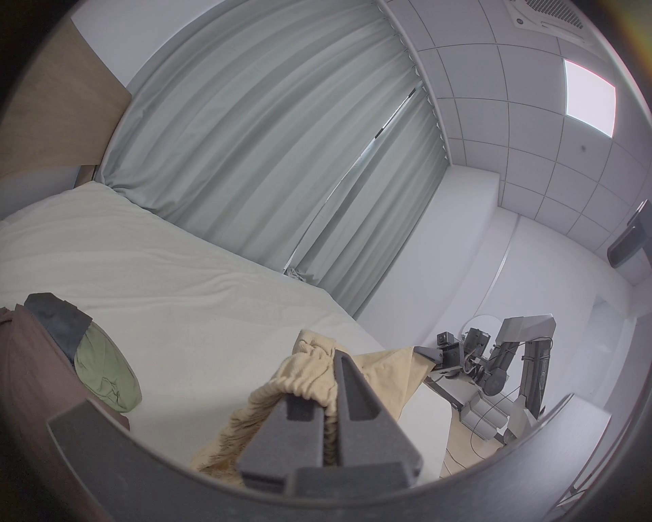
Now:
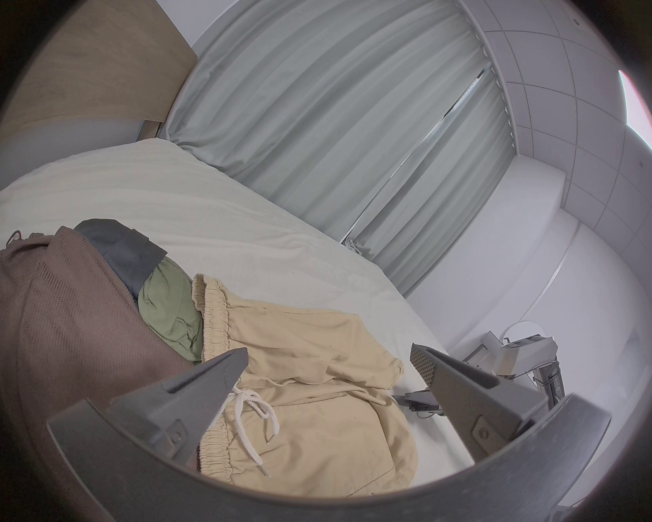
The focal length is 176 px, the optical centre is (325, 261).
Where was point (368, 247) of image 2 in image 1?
[311, 273]
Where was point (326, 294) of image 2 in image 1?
[252, 335]
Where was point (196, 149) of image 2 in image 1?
[129, 191]
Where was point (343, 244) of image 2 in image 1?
[285, 273]
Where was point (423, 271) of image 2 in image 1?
[372, 286]
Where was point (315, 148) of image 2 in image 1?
[245, 183]
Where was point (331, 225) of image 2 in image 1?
[270, 257]
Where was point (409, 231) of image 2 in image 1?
[350, 251]
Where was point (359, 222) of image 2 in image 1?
[299, 250]
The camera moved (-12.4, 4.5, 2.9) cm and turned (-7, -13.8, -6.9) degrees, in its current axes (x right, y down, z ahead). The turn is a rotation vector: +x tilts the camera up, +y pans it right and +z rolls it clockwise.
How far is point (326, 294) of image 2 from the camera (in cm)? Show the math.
In image 1: (252, 335)
Lens distortion: too large to triangulate
Estimated depth ≈ 54.5 cm
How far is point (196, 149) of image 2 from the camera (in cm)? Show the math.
In image 1: (129, 191)
Lens distortion: too large to triangulate
Estimated depth ≈ 71.8 cm
